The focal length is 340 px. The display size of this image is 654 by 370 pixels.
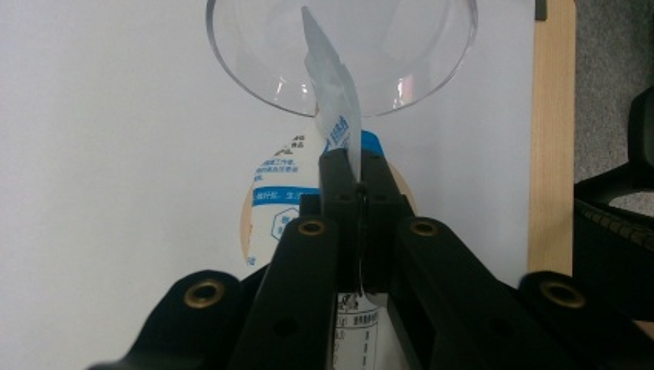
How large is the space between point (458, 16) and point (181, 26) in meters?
0.223

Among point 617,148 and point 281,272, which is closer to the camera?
point 281,272

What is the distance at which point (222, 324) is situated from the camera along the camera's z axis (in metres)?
0.055

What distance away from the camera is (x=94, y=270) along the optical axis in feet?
0.773

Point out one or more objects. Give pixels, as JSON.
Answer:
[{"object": "clear bowl", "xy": [253, 70]}]

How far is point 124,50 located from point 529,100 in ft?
1.057

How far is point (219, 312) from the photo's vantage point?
2.25 inches

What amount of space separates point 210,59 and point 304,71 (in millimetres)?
74

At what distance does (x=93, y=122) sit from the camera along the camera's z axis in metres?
0.252

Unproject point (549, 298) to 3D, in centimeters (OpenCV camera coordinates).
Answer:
(4.0, 2.0, 6.0)

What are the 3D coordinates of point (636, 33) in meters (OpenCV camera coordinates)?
(0.922, -0.454, 0.994)

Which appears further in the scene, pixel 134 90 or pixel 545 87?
pixel 545 87

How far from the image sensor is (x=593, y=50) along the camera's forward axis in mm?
982

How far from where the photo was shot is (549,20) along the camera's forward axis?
28.6 centimetres

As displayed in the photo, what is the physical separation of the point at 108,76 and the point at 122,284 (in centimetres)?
15.8

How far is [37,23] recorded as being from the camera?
0.264 meters

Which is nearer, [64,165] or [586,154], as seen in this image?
[64,165]

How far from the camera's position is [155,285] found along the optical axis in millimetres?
234
